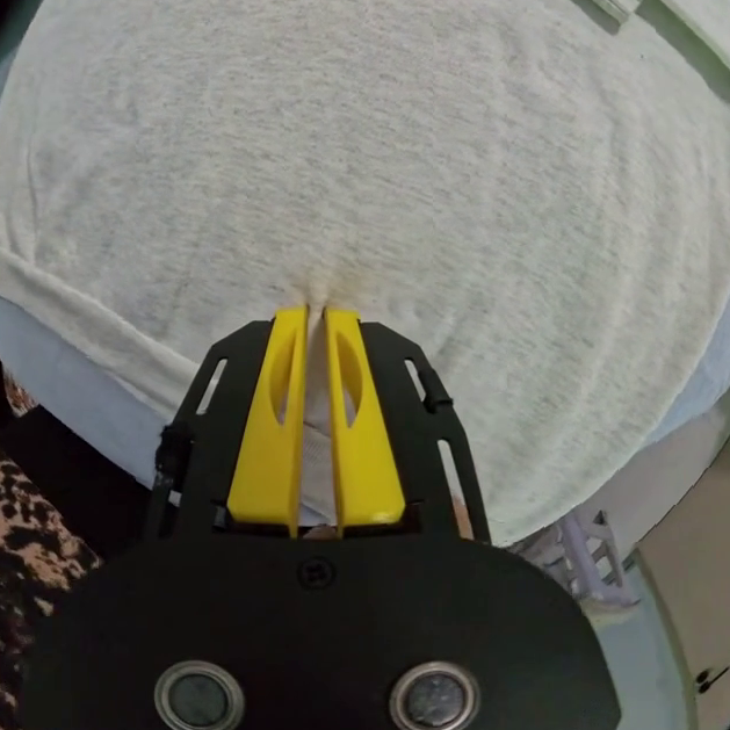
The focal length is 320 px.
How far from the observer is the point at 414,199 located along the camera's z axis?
143 mm

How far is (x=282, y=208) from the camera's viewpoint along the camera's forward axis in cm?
14.8

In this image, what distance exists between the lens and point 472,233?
147 millimetres

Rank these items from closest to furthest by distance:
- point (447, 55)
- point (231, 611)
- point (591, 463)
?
point (231, 611)
point (447, 55)
point (591, 463)

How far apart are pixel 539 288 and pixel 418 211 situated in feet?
0.244

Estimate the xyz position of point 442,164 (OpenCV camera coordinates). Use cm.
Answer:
(4.0, -9.5, 13.5)

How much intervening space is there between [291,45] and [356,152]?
0.243 feet

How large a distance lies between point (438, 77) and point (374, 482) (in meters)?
0.176

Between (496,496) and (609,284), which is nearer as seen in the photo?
(609,284)

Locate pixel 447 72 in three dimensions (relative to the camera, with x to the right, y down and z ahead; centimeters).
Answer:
(4.7, -14.1, 11.6)

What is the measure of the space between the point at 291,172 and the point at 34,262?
0.242 meters

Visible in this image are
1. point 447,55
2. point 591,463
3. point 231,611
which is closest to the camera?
point 231,611

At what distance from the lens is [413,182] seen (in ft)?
0.459

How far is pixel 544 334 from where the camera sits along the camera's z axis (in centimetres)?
16.3

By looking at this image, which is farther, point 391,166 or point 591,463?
point 591,463

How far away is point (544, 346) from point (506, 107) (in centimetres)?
12.6

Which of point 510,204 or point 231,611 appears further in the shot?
point 510,204

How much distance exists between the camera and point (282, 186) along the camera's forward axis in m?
0.144

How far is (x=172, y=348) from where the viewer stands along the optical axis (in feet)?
0.596

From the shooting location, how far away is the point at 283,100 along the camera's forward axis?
0.414 ft

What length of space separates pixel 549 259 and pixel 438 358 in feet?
0.259

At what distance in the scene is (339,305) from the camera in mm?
164

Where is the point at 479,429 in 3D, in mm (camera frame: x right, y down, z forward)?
(69, 39, 186)
